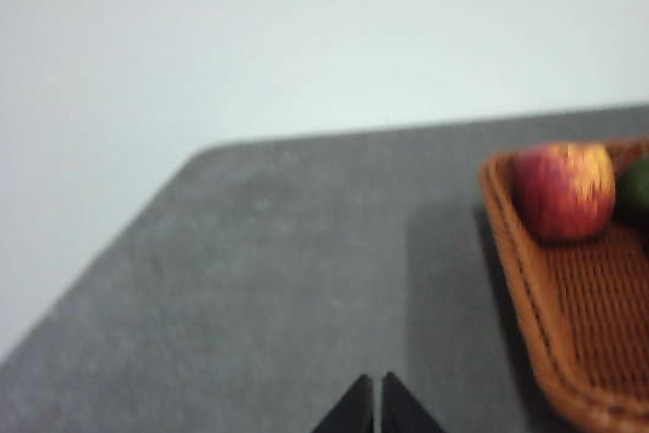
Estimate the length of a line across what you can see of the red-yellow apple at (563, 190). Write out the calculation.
Physical size ≈ 7.1 cm
Opposite edges: (560, 142), (567, 241)
Size in pixels = √((567 - 560)² + (241 - 142)²) = 99 px
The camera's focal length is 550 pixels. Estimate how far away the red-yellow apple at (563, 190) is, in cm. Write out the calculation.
Distance from the camera = focal length × physical size / size in pixels = 550 × 7.1 / 99 = 39.4 cm
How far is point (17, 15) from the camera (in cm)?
65.5
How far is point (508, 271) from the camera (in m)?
0.301
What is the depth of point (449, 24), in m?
0.660
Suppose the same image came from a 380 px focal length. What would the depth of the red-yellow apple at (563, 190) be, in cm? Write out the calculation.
Distance from the camera = focal length × physical size / size in pixels = 380 × 7.1 / 99 = 27.3 cm
